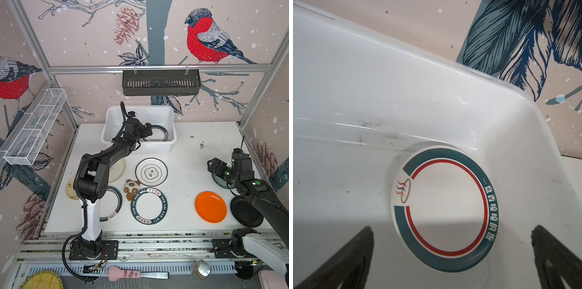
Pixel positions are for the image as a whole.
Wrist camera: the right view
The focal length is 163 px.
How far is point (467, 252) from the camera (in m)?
0.231
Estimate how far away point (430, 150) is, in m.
0.291
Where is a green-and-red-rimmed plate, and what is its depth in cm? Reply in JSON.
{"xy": [441, 207], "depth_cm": 25.5}
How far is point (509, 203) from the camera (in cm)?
27.4
